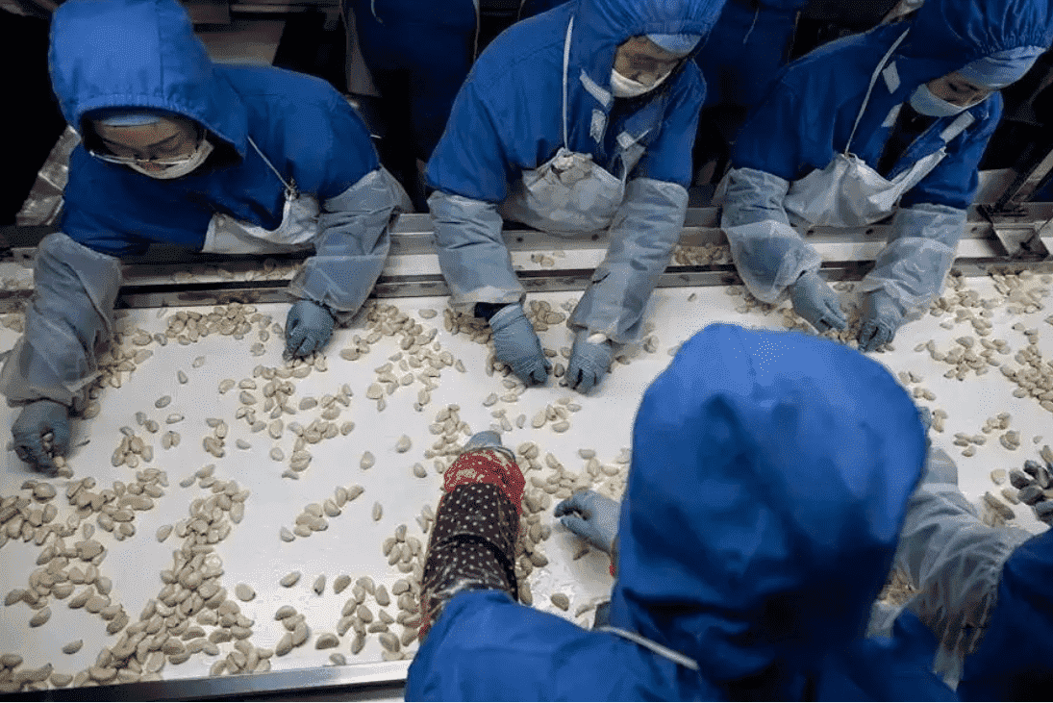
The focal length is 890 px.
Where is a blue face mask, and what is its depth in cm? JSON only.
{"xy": [933, 103], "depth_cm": 136.3}
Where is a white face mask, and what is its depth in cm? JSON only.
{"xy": [180, 167], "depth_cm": 122.3}
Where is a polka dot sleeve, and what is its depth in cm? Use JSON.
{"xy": [473, 532], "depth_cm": 114.2}
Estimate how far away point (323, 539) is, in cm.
123.5
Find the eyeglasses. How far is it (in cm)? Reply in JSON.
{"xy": [150, 160], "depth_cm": 119.8}
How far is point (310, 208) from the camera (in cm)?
142.0
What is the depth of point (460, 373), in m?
1.41
